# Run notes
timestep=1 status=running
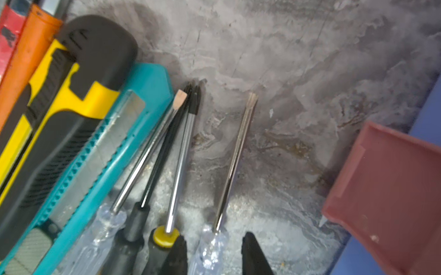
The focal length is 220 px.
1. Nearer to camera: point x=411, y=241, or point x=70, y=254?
point x=411, y=241
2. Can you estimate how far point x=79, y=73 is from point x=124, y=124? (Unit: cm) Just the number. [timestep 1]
2.8
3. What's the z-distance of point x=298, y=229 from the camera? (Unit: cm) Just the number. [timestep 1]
12.8
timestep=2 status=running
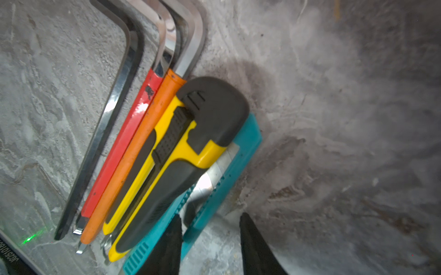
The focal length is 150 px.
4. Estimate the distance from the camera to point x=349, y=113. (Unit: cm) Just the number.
7.2
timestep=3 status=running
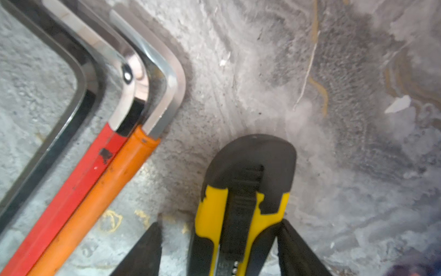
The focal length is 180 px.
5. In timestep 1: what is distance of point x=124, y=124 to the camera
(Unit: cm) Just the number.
10.0
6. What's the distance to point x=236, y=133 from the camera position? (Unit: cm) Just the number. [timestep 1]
11.2
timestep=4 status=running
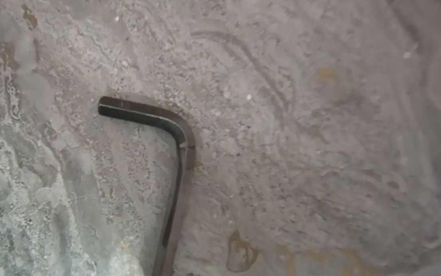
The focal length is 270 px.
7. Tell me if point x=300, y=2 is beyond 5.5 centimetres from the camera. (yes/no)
Yes
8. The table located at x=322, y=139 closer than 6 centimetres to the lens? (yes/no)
No
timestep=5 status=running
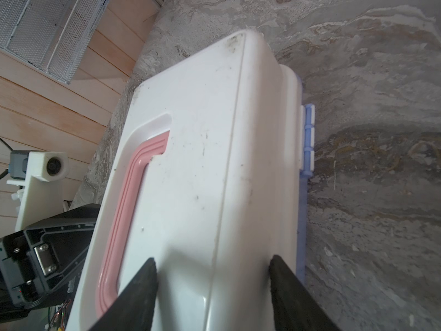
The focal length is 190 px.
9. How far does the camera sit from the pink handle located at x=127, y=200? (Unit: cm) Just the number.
14.0
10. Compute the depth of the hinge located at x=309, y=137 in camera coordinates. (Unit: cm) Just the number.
13.5
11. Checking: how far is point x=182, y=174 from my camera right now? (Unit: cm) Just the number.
10.5
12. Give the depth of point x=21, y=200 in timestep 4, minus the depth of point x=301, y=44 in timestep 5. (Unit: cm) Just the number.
-12.8
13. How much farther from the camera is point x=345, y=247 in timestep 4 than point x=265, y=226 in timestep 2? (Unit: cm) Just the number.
2.7
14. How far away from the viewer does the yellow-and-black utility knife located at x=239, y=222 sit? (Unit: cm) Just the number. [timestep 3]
8.1
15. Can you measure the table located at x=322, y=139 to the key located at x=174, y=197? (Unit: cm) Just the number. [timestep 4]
6.3
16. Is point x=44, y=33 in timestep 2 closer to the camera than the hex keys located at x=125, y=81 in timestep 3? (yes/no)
No
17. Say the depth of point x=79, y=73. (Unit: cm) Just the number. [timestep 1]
8.1
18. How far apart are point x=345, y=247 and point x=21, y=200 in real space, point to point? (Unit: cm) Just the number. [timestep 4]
14.4
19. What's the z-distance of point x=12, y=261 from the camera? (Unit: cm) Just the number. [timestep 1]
11.4
